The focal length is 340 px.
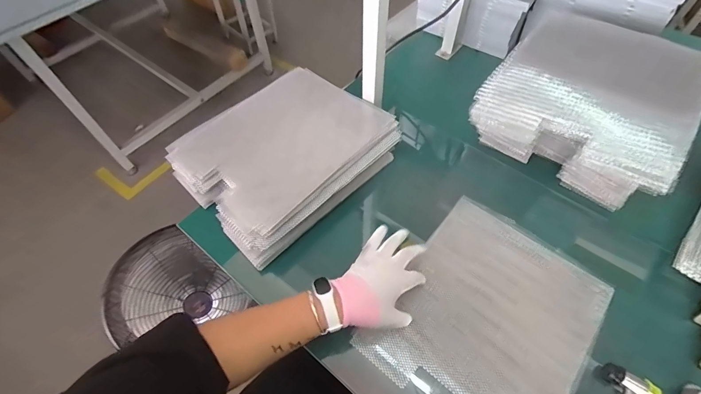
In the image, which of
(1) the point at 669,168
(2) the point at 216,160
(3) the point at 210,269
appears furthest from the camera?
(3) the point at 210,269

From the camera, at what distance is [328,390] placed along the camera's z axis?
2.231 feet

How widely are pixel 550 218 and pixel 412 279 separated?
15.08 inches

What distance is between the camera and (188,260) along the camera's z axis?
0.976 meters

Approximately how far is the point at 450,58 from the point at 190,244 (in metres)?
0.874

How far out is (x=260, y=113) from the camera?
72.8cm

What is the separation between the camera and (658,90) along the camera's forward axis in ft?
1.892

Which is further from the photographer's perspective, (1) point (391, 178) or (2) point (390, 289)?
(1) point (391, 178)

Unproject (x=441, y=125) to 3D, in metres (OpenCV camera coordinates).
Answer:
(0.277, -0.220, 1.053)

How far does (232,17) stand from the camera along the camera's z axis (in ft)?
6.245

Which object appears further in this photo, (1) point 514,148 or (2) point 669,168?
(1) point 514,148

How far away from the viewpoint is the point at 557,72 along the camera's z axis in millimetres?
654

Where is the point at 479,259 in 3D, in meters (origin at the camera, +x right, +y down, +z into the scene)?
(0.265, 0.128, 0.706)

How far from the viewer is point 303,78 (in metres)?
0.758

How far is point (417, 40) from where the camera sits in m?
0.906

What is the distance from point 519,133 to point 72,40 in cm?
255.6

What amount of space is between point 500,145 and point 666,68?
0.273 metres

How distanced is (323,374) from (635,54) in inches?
31.60

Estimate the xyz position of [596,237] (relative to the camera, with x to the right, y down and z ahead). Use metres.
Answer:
(0.471, 0.077, 0.659)

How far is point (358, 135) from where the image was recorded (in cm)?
65.4

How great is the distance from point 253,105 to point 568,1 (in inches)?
28.14

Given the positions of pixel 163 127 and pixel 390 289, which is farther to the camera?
pixel 163 127

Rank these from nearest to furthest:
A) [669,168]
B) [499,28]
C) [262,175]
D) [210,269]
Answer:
[669,168] → [262,175] → [499,28] → [210,269]
